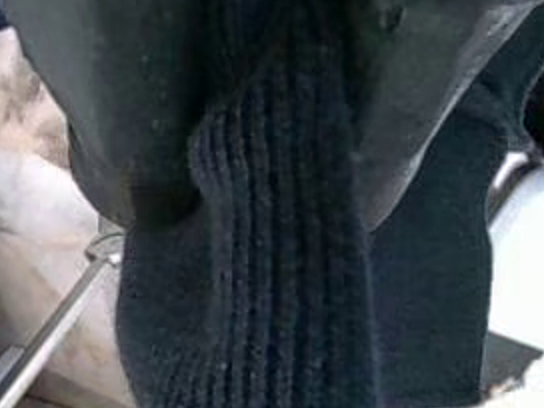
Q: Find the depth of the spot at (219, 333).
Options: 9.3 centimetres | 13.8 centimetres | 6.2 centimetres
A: 6.2 centimetres
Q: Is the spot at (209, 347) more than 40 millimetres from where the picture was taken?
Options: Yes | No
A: Yes
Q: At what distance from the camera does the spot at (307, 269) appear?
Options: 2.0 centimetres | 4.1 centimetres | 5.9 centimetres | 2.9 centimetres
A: 5.9 centimetres
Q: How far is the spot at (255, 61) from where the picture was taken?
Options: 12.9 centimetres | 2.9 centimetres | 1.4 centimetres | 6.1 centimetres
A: 6.1 centimetres
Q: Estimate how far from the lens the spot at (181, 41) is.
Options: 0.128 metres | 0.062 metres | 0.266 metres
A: 0.062 metres
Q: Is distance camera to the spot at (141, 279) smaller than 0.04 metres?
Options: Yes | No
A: No
